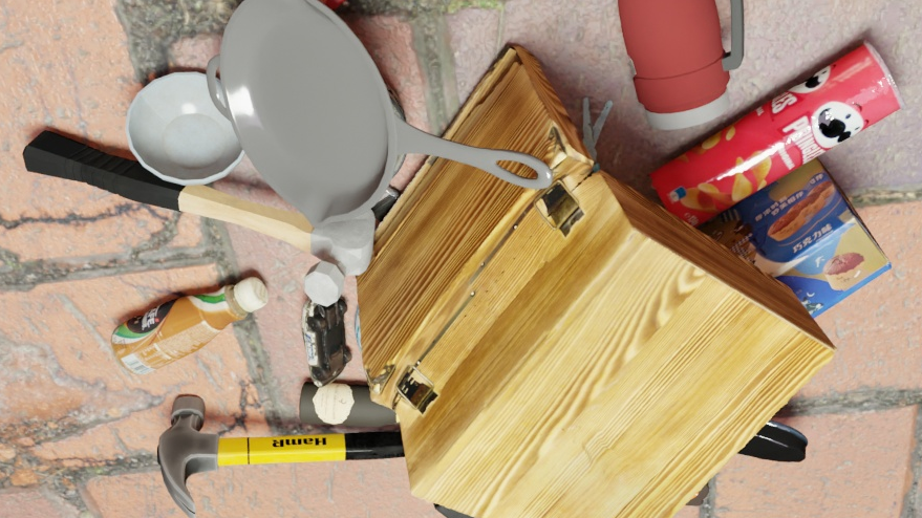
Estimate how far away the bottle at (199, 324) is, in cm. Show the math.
Edges: (115, 357), (266, 286)
Physical span parallel to the image plane ≈ 17.1 cm
Span in pixels = sqrt((266 - 115)^2 + (357 - 286)^2) = 167 px
Focal length ≈ 960 px
Depth = focal length * physical span / span in pixels = 960 * 17.1 / 167 = 98.3 cm
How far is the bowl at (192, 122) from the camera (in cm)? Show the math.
Edges: (153, 80), (209, 183)
Physical span parallel to the image plane ≈ 10.8 cm
Span in pixels = sqrt((209 - 153)^2 + (183 - 80)^2) = 117 px
Depth = focal length * physical span / span in pixels = 960 * 10.8 / 117 = 88.6 cm
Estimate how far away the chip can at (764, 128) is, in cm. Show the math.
Edges: (664, 206), (889, 71)
Physical span parallel to the image plane ≈ 24.6 cm
Span in pixels = sqrt((889 - 664)^2 + (206 - 71)^2) = 262 px
Depth = focal length * physical span / span in pixels = 960 * 24.6 / 262 = 90.1 cm
